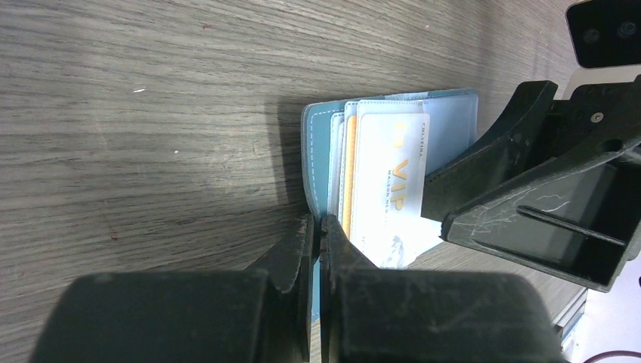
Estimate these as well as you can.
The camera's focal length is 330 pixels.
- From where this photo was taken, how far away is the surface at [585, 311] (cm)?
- ~67.8 centimeters
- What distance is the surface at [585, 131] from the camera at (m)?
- ~0.176 meters
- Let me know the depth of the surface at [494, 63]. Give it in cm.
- ~25.2 centimeters
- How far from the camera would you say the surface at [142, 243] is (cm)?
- ~10.9 centimeters
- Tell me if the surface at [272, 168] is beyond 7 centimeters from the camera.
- yes
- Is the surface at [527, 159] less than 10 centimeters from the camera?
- no
